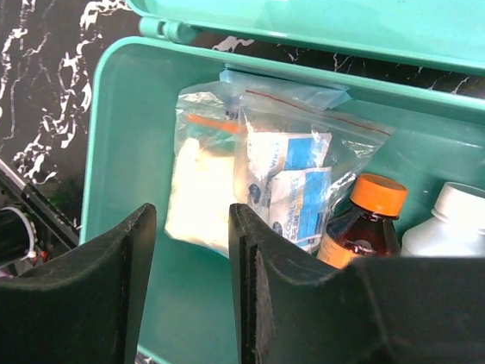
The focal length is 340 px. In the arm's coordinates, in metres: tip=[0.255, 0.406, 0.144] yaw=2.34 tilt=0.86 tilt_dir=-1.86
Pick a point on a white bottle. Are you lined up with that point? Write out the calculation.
White bottle: at (453, 233)
Where the gripper would land if lowered vertically: (244, 185)
Error right in the picture ≈ 0.109 m
Error up in the picture ≈ -0.020 m
Picture right, in the arm's axes = (cos(yaw), sin(yaw)) = (cos(2.34), sin(2.34)) = (-0.696, 0.718)
Picture up, in the arm's axes = (-sin(yaw), cos(yaw)) = (-0.718, -0.696)
Move = error right × picture right + error up × picture up = 0.109 × (-0.696, 0.718) + (-0.020) × (-0.718, -0.696) = (-0.062, 0.092) m
Target = tip + move = (0.255, 0.406) + (-0.062, 0.092) = (0.193, 0.498) m
Length of the move = √((-0.062)² + 0.092²) = 0.111 m
Lined up (within 0.02 m)? 0.111 ≥ 0.02, so no
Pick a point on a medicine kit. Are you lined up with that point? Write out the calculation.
Medicine kit: at (400, 12)
Where the gripper would land if lowered vertically: (244, 185)
Error right in the picture ≈ 0.074 m
Error up in the picture ≈ 0.077 m
Picture right, in the arm's axes = (cos(yaw), sin(yaw)) = (cos(2.34), sin(2.34)) = (-0.696, 0.718)
Picture up, in the arm's axes = (-sin(yaw), cos(yaw)) = (-0.718, -0.696)
Move = error right × picture right + error up × picture up = 0.074 × (-0.696, 0.718) + 0.077 × (-0.718, -0.696) = (-0.107, 0.000) m
Target = tip + move = (0.255, 0.406) + (-0.107, 0.000) = (0.148, 0.406) m
Length of the move = √((-0.107)² + 0.000²) = 0.107 m
Lined up (within 0.02 m)? 0.107 ≥ 0.02, so no
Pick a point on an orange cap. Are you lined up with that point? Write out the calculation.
Orange cap: at (376, 193)
Where the gripper would land if lowered vertically: (244, 185)
Error right in the picture ≈ 0.070 m
Error up in the picture ≈ -0.002 m
Picture right, in the arm's axes = (cos(yaw), sin(yaw)) = (cos(2.34), sin(2.34)) = (-0.696, 0.718)
Picture up, in the arm's axes = (-sin(yaw), cos(yaw)) = (-0.718, -0.696)
Move = error right × picture right + error up × picture up = 0.070 × (-0.696, 0.718) + (-0.002) × (-0.718, -0.696) = (-0.047, 0.052) m
Target = tip + move = (0.255, 0.406) + (-0.047, 0.052) = (0.208, 0.458) m
Length of the move = √((-0.047)² + 0.052²) = 0.070 m
Lined up (within 0.02 m)? 0.070 ≥ 0.02, so no
